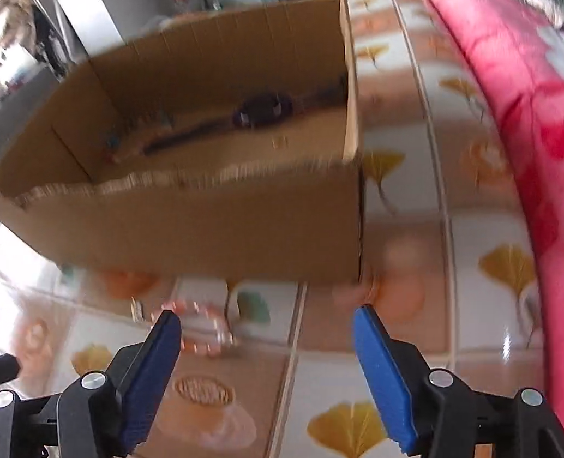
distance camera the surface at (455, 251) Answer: 205 mm.
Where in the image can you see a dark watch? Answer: (262, 111)
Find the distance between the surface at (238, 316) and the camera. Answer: 223 mm.
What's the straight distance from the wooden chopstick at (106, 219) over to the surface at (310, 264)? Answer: Not in frame.
